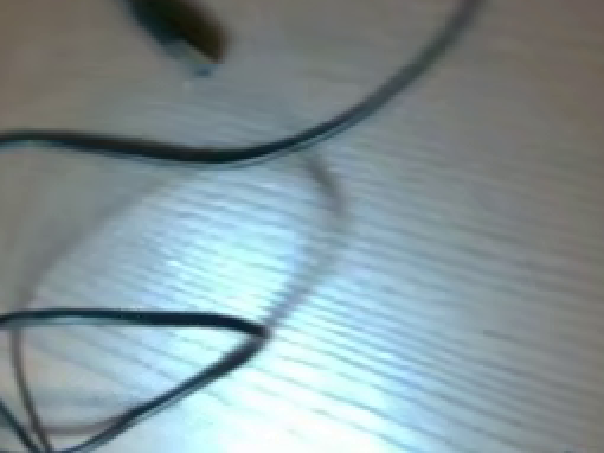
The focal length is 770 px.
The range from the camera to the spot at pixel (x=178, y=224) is 28.2 cm.
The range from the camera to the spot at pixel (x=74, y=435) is 32.1 cm.
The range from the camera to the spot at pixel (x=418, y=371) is 27.5 cm.
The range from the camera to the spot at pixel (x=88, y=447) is 32.0 cm.
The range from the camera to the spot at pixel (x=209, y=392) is 29.8 cm.
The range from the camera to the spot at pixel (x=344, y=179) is 26.3 cm.
